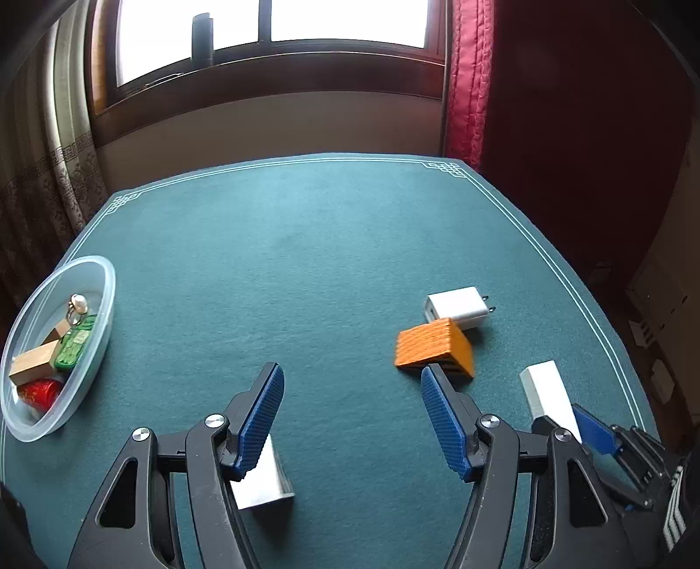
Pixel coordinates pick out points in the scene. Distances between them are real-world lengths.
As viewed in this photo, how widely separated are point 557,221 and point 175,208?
82.2cm

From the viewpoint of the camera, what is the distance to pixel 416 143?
653 mm

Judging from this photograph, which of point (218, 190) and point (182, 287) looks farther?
point (218, 190)

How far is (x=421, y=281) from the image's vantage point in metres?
0.237

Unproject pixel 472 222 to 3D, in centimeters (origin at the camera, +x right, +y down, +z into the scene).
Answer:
(16.0, -9.6, 31.7)

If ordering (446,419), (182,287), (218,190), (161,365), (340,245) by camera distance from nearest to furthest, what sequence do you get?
1. (446,419)
2. (161,365)
3. (182,287)
4. (340,245)
5. (218,190)

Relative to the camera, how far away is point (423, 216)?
31.7 cm

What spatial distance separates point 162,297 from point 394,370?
215 mm

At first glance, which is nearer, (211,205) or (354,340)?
(354,340)

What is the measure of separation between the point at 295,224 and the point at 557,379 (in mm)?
296

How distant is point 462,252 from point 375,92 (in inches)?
21.82

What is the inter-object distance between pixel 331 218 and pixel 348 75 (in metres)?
0.508

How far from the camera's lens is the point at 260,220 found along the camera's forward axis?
0.295 meters

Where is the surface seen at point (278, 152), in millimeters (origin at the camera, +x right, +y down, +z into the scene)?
(-188, -382, 623)

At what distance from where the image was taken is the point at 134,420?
131mm

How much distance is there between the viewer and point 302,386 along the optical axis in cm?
16.7

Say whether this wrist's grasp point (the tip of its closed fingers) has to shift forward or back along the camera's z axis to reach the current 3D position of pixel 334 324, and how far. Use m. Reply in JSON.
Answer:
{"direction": "forward", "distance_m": 0.070}

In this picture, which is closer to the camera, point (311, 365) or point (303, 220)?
point (311, 365)

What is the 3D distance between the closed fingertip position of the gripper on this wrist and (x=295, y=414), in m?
0.056

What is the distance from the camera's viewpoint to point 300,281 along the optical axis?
0.230 meters

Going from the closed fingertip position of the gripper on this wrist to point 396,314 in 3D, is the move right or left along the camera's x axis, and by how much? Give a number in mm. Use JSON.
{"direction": "right", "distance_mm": 37}

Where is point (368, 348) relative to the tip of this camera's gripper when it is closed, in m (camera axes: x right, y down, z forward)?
(0.014, 0.002, 0.058)

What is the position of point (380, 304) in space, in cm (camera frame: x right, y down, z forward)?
(2.5, 0.7, 21.6)

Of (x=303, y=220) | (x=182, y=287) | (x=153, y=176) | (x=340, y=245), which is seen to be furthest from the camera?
(x=153, y=176)

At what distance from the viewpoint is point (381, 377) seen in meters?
0.173

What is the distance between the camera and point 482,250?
0.909 ft

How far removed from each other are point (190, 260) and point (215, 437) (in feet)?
0.768
